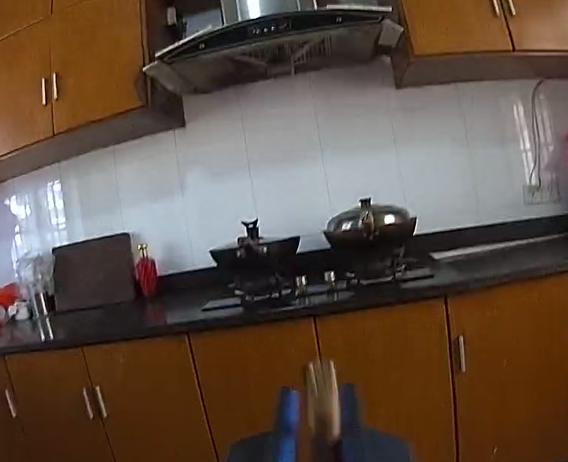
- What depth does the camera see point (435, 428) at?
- 4.2 feet
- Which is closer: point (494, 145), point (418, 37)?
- point (418, 37)
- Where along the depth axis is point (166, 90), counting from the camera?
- 5.8 feet
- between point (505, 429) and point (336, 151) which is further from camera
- point (336, 151)
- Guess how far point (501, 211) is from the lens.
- 5.9 feet
